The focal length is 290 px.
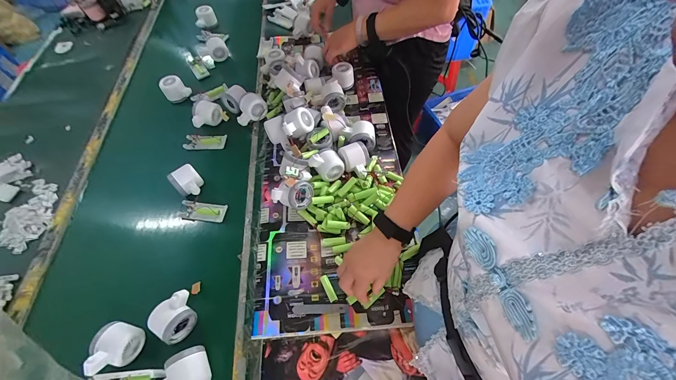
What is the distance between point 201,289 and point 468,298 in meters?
0.470

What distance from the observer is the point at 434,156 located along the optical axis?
1.349 feet

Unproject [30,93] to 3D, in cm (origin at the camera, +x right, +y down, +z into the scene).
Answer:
(-85.8, -27.0, 80.1)

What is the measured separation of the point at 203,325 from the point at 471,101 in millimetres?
565

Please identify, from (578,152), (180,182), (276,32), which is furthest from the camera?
(276,32)

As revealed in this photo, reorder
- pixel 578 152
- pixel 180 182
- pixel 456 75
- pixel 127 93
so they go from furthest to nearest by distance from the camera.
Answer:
pixel 456 75
pixel 127 93
pixel 180 182
pixel 578 152

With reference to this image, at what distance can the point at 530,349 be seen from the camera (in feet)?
0.563

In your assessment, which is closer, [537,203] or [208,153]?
[537,203]

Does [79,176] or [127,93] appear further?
[127,93]

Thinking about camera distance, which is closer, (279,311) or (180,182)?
(279,311)

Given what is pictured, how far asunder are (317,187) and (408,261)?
23.6 centimetres

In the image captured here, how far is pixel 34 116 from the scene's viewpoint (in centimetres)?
79.6

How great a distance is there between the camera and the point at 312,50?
2.690 ft

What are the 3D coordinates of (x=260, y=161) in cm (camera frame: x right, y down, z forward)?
(-18.3, -6.8, 67.5)

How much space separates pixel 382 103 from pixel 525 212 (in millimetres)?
619

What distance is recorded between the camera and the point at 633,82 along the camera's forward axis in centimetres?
16.0

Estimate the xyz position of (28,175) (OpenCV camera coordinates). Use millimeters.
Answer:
(-749, -35, 695)

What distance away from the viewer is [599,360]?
14.7 centimetres

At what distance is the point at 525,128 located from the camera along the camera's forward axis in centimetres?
21.4

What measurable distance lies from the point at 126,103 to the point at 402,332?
2.978 ft

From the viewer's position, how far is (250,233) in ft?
1.918

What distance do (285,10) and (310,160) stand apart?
2.201ft

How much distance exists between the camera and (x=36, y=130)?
29.03 inches
